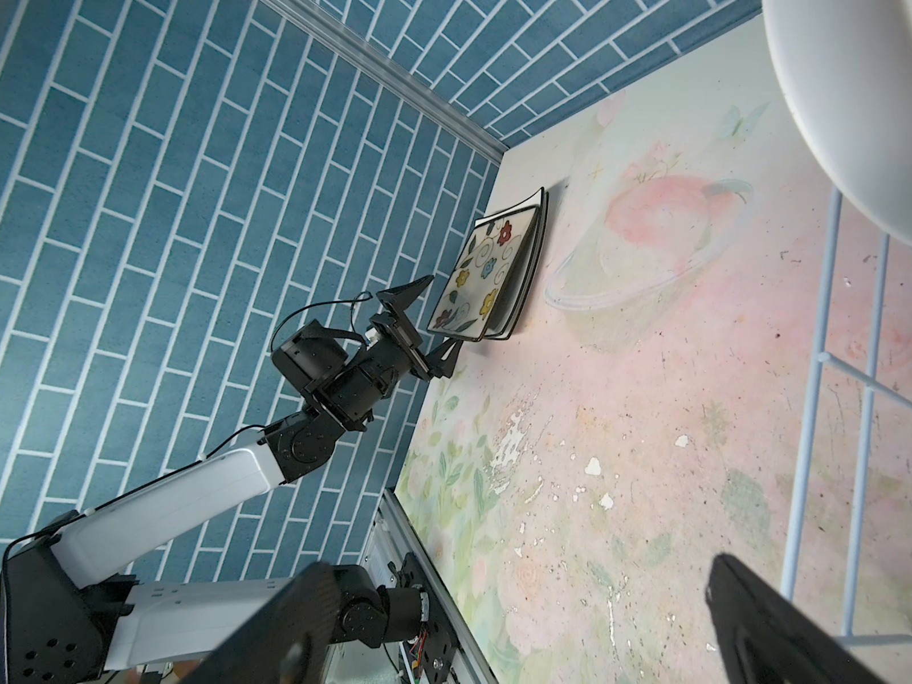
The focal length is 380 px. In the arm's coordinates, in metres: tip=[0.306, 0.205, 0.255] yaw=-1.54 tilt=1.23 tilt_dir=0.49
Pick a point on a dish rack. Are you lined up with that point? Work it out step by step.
Dish rack: at (911, 639)
Where the gripper would land if it went straight down: (841, 592)
Gap right in the picture ≈ 0.024 m
Gap up in the picture ≈ -0.021 m
Picture right, in the arm's axes = (cos(yaw), sin(yaw)) = (cos(-1.54), sin(-1.54)) = (0.031, -1.000)
Picture up, in the arm's axes = (-sin(yaw), cos(yaw)) = (1.000, 0.031)
Move = gap right × picture right + gap up × picture up = 0.024 × (0.031, -1.000) + (-0.021) × (1.000, 0.031) = (-0.020, -0.025) m
New position = tip + move = (0.306, 0.205) + (-0.020, -0.025) = (0.286, 0.180) m
Length of the move = √((-0.020)² + (-0.025)²) = 0.032 m
Lined up (within 0.02 m)? 0.032 ≥ 0.02, so no
